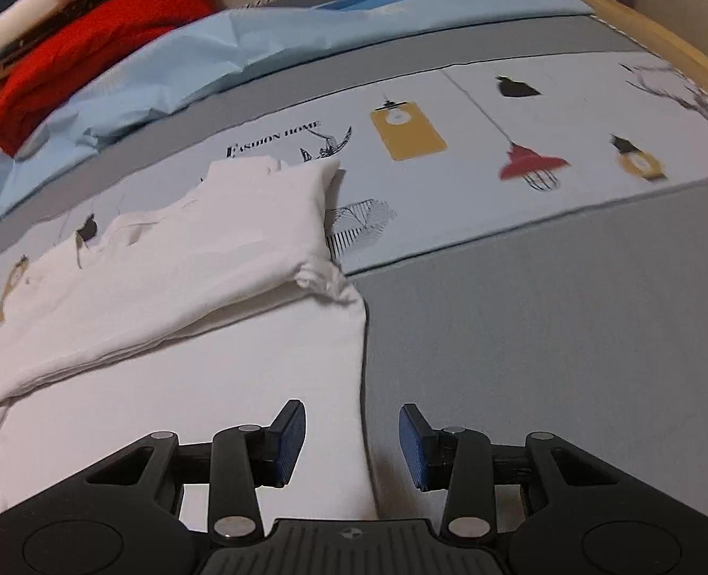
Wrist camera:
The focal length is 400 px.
### checking depth order, the bed at pixel (542, 303) or the point at (425, 252) nearer the camera? Tell me briefly.
The bed at pixel (542, 303) is the nearer one.

### checking depth order, the point at (511, 227) or the point at (280, 43) nearer the camera? Tell me briefly.
The point at (511, 227) is the nearer one.

### checking depth order, the point at (386, 412) or the point at (497, 231) nearer the camera? Tell me briefly.
The point at (386, 412) is the nearer one.

### What's the distance from my viewpoint to the point at (662, 451)? Tell me briefly.
Maybe 0.191 m.

### Say how far the point at (425, 252) is from the bed at pixel (542, 303). Tell me briefly.
My estimate is 0.103 m.

### How far is it from the point at (511, 227) over to the point at (339, 502)? Tell me briefly.
They're about 0.254 m apart.

### Please report the distance between the lens and the point at (339, 502). Tell me briefly.
Approximately 0.224 m.

